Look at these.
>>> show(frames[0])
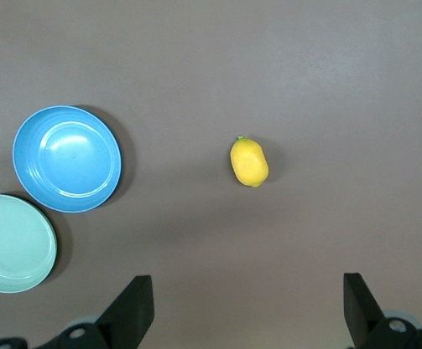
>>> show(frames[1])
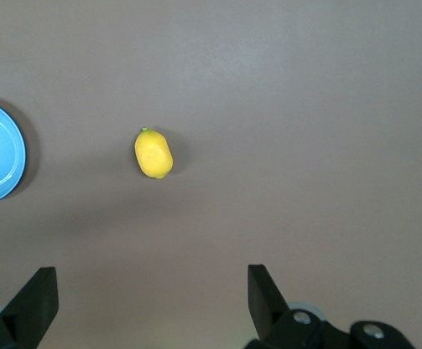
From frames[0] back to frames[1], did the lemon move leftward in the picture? Yes.
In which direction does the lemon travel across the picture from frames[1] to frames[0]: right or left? Right.
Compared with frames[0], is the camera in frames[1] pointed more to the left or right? Right.
